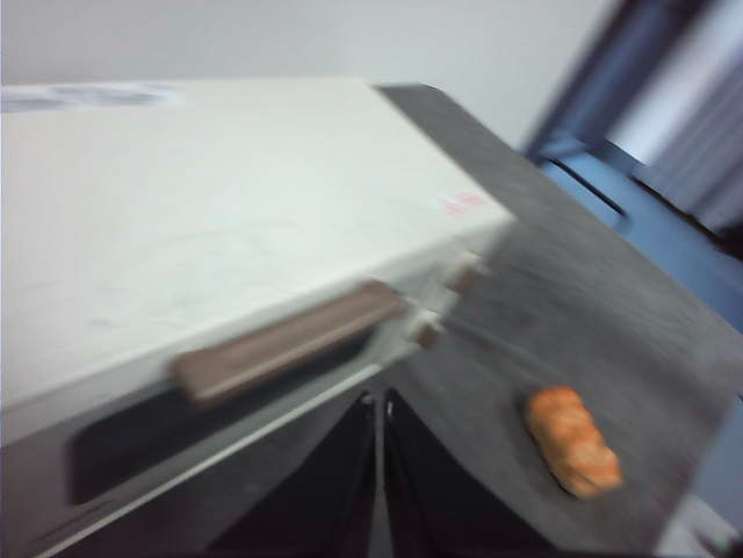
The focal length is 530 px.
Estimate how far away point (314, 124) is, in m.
0.406
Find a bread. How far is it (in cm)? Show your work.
Position in the image: (572, 438)
Edges: (543, 460), (596, 426)
Size in the image = √((596 − 543)² + (460 − 426)²) = 63 px
Physical size ≈ 6.0 cm
Distance from the camera = focal length × physical size / size in the image = 530 × 6.0 / 63 = 50.5 cm
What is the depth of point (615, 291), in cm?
80.1
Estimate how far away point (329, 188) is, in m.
0.354
